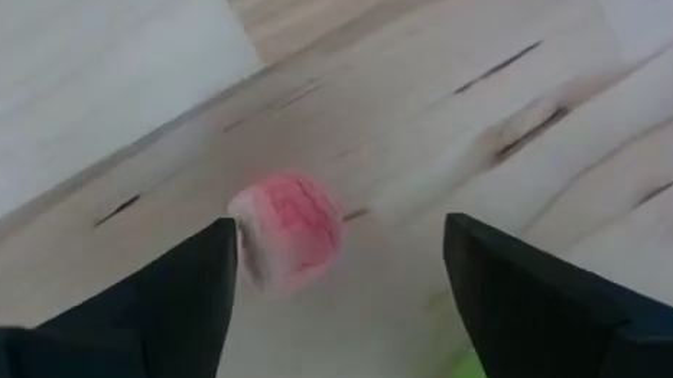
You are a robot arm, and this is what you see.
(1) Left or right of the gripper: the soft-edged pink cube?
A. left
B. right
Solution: A
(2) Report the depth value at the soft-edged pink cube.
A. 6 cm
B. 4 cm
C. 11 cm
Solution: C
